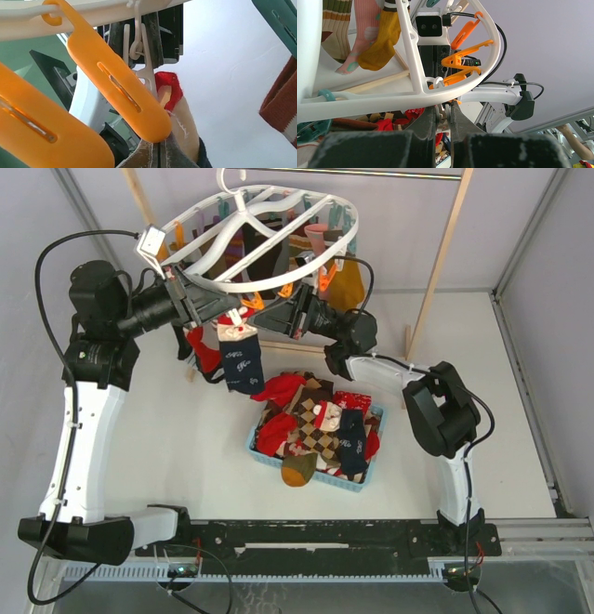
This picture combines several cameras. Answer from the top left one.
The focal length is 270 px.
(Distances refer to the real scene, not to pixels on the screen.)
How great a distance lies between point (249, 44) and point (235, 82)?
9.9cm

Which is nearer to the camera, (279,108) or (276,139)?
(279,108)

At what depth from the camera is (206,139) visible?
2.556 ft

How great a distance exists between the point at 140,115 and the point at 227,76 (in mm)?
587

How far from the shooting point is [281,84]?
167 millimetres

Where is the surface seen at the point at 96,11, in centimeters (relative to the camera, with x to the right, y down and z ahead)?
(-2.6, -3.6, 14.3)

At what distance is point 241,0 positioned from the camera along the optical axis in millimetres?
575

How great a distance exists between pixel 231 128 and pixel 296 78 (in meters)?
0.591

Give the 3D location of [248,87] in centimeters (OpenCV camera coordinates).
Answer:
(23.9, 0.8, 64.3)

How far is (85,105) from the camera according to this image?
1.456 feet

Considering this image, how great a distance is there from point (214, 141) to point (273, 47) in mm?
317

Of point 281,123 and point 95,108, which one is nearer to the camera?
point 281,123

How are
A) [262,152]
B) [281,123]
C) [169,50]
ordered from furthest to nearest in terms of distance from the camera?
[262,152] → [169,50] → [281,123]

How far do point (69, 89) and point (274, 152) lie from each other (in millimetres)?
627

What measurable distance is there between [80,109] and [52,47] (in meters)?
0.590

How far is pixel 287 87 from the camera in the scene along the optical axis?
15.4 centimetres

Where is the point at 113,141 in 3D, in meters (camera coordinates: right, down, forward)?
(-0.066, 0.112, 0.527)

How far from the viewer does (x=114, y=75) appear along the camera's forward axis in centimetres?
11.2

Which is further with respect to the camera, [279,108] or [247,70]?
[247,70]

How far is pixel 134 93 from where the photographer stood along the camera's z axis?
111 millimetres

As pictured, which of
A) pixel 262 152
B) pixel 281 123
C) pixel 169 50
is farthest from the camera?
pixel 262 152

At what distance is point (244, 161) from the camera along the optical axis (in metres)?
0.735

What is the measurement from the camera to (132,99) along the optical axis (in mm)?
111
